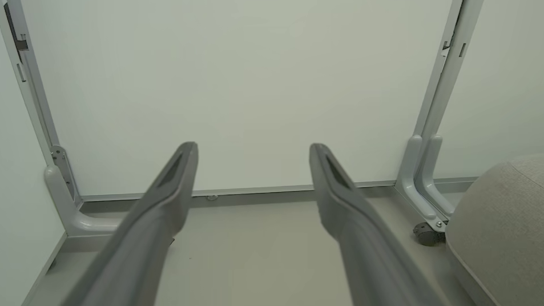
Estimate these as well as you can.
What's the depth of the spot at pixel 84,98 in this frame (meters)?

About 0.594 meters from the camera.

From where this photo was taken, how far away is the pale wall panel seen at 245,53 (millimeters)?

625 millimeters from the camera.

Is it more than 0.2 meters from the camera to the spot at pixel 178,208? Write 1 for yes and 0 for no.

0

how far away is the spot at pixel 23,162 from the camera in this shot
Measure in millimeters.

Estimated at 463 millimeters.

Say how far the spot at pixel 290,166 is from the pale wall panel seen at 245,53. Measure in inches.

It's about 13.3 inches.

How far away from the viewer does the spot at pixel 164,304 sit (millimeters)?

Depth: 581 millimeters.

